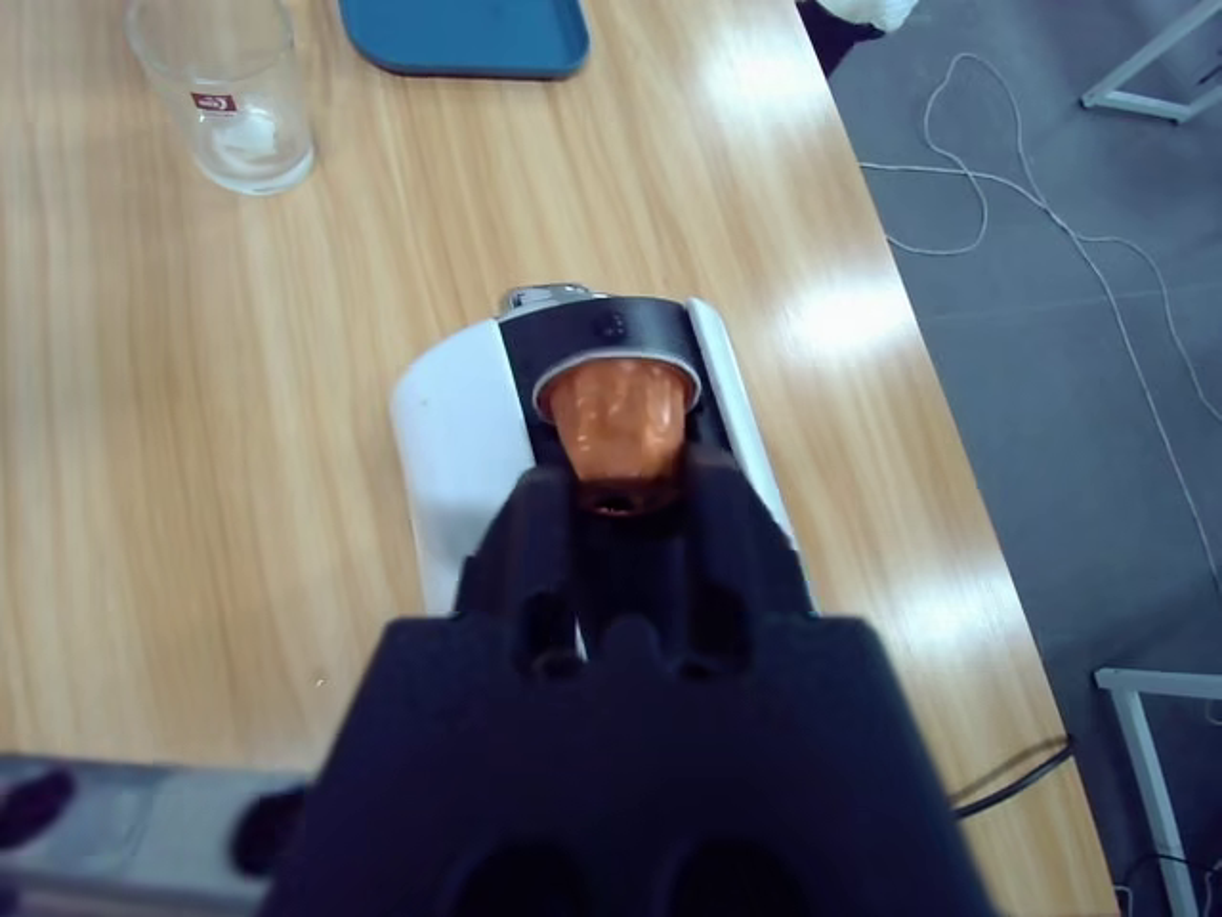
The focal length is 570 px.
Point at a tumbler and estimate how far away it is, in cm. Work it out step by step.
Pixel: (226, 86)
Edges: (166, 104), (299, 78)
Span in pixels = √((299 - 166)² + (104 - 78)²) = 136 px
Actual span ≈ 6.3 cm
Distance from the camera = focal length · actual span / span in pixels = 570 · 6.3 / 136 = 26.4 cm
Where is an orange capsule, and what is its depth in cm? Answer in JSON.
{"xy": [611, 430], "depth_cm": 10.9}
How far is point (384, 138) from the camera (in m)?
0.359
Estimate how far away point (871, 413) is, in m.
0.433
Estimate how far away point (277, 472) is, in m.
0.300
